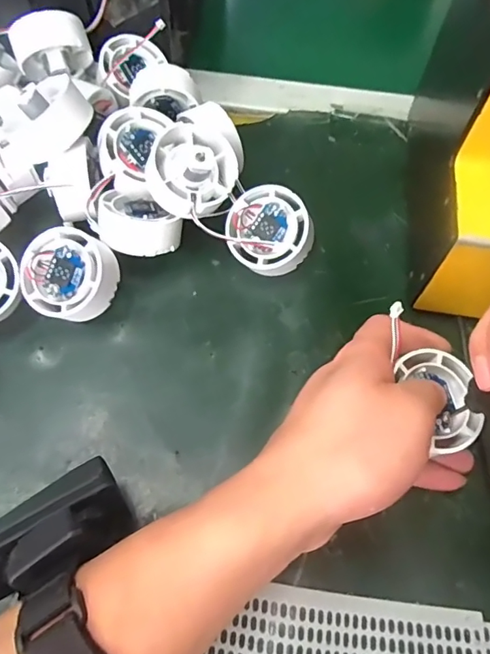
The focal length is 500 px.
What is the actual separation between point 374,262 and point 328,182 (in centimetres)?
8.0

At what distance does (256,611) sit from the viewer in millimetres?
238

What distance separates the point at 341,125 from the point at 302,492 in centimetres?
31.7

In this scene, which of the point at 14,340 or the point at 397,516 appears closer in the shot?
the point at 397,516

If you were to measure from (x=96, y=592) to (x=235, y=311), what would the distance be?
0.182 metres

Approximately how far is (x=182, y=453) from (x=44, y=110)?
0.225m

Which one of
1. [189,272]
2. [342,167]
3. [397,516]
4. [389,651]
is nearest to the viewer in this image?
[389,651]

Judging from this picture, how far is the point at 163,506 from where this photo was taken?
268 millimetres

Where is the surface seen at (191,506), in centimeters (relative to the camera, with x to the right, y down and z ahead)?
(-2.1, 7.1, 19.8)

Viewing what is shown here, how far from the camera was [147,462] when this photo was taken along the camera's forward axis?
0.279 metres

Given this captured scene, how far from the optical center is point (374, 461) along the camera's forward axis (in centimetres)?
19.2

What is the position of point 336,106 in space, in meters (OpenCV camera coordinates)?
(0.078, -0.188, 0.424)

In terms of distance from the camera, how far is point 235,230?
325 mm

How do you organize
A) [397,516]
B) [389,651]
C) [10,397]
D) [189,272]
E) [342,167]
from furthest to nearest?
[342,167]
[189,272]
[10,397]
[397,516]
[389,651]

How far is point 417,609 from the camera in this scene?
244 mm

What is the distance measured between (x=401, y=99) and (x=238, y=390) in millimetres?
294

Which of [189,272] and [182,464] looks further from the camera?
[189,272]

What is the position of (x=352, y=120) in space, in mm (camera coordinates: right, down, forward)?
(88, -168, 405)

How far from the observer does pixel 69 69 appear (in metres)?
0.378

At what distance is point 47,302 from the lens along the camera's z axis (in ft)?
0.982

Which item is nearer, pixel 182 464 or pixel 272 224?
pixel 182 464

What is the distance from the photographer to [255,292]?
330 millimetres

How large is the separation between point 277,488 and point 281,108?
0.338 meters
